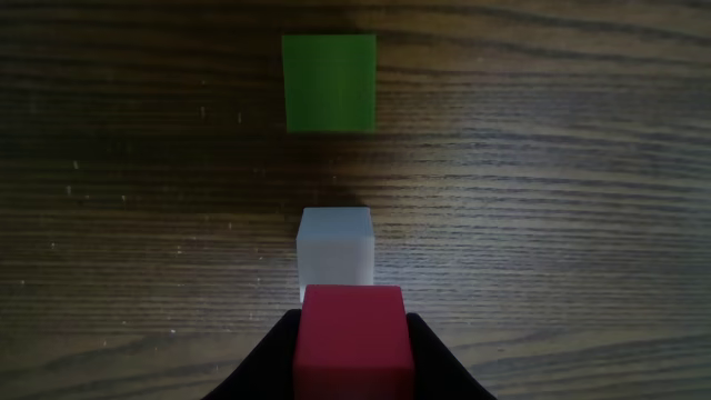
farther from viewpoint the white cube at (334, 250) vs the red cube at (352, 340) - The white cube
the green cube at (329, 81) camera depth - 10.1 cm
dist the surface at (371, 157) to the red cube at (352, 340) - 7.5 cm
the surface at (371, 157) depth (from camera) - 13.7 cm
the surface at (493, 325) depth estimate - 16.5 cm
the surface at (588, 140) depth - 13.6 cm
